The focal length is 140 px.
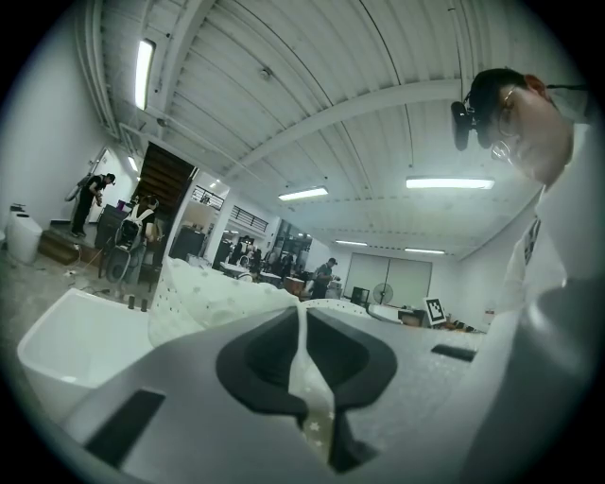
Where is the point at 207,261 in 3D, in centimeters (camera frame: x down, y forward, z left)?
(44.3, 254.1, 183.3)

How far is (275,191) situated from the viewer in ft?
11.592

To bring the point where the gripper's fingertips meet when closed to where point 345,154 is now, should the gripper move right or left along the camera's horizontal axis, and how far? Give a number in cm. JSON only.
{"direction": "right", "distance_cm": 65.0}

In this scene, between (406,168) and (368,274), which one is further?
(368,274)

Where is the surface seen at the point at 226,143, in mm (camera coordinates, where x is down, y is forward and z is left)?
(-1710, 2099, 1304)

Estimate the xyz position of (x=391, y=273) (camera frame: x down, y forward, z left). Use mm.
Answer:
(1194, 4371, -3175)

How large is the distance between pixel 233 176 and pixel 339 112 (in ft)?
9.484

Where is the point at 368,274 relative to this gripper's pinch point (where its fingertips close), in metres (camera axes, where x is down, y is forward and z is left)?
(1.236, 4.711, -2.474)

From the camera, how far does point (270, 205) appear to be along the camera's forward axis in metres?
4.273

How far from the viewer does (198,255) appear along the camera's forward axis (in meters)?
2.772

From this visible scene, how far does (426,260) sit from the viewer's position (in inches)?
146.38

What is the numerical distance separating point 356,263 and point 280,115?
16.526 ft

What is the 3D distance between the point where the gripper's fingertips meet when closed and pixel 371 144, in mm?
2097

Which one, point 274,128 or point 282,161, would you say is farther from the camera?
point 282,161

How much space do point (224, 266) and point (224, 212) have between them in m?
1.254

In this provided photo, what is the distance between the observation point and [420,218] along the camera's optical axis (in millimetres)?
2688

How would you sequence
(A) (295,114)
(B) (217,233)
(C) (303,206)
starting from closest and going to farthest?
(A) (295,114) → (B) (217,233) → (C) (303,206)

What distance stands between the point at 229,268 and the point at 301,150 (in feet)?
8.788

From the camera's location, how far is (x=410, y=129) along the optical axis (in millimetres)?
1099

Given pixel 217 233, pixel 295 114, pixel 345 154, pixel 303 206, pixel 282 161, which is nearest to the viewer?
pixel 295 114

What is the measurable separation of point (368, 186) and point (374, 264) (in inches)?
132.19

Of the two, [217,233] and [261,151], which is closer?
[261,151]

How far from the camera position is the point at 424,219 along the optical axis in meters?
2.639

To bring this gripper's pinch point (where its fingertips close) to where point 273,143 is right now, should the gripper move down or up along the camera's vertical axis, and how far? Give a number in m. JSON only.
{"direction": "up", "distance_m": 1.393}

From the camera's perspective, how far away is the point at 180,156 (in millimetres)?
2273

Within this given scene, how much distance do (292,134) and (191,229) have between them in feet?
9.382

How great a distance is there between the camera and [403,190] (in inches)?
82.97
